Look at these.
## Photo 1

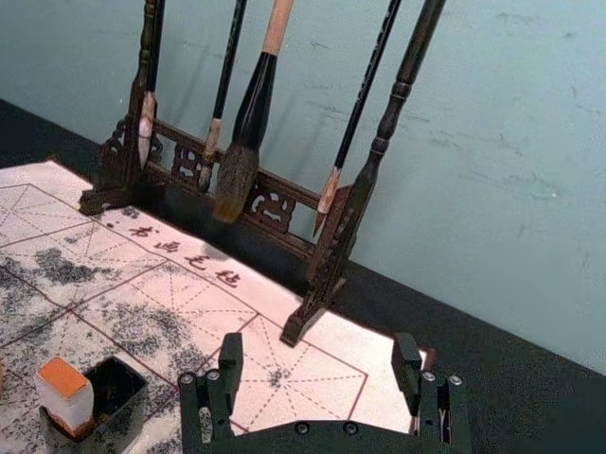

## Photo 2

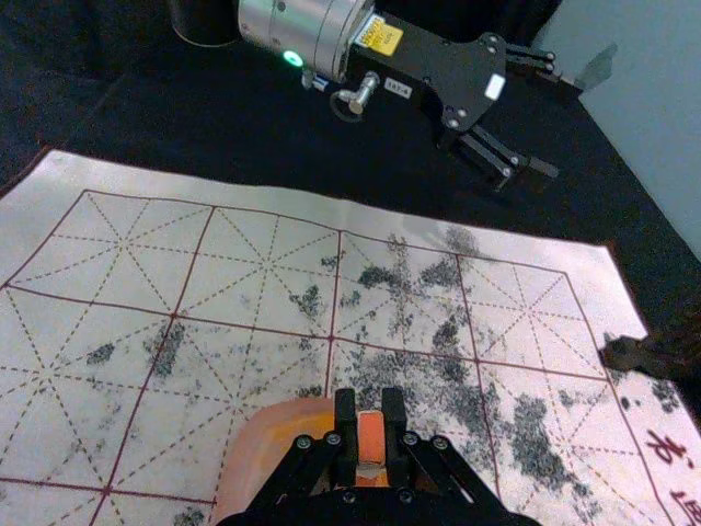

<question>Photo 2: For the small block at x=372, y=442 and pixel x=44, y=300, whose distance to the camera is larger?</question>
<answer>pixel x=44, y=300</answer>
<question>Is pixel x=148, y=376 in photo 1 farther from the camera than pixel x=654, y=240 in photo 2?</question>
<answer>nope</answer>
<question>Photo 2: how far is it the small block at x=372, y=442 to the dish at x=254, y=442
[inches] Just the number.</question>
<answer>3.6</answer>
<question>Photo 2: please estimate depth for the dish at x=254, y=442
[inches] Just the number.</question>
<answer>8.5</answer>
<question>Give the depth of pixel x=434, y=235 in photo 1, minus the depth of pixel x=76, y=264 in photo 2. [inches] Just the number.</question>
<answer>5.2</answer>
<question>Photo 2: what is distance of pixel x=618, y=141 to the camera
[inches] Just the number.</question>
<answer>21.7</answer>
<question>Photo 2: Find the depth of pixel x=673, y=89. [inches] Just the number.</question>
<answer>19.0</answer>
